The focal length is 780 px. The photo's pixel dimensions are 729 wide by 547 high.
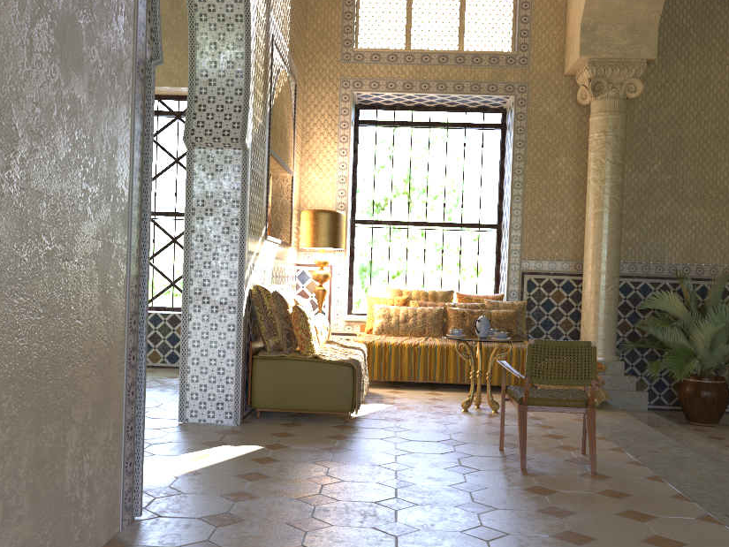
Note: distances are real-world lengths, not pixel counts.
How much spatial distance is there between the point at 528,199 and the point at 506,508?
8.51m

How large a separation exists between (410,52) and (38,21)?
10.6 m

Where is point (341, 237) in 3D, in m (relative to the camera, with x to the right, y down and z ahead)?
(-0.38, -0.59, 12.79)

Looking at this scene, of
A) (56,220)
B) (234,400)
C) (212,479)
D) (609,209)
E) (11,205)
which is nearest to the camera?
(11,205)

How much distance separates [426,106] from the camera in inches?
577

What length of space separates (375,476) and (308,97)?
28.3 feet

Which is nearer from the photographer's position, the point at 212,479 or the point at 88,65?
the point at 88,65

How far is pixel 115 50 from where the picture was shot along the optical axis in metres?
4.70

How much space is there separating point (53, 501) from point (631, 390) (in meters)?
10.3

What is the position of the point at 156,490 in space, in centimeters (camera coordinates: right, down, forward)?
(-162, 168, 602)

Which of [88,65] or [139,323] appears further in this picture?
[139,323]

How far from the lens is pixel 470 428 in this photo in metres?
9.15

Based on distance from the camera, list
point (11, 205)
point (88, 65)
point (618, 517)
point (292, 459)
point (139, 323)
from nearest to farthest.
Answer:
point (11, 205)
point (88, 65)
point (139, 323)
point (618, 517)
point (292, 459)

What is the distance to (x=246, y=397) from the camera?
9.34 meters

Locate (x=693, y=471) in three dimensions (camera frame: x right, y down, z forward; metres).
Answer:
(3.11, 1.87, 7.37)

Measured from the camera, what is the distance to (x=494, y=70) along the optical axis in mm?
13677

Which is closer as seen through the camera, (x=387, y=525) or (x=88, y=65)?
(x=88, y=65)

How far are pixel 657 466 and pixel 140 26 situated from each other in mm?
6022

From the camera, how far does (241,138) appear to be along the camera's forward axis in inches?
339

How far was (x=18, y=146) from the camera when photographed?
3.54 m

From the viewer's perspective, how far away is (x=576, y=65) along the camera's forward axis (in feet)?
42.8

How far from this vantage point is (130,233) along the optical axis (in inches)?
198

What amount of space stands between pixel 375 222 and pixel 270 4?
5365 millimetres
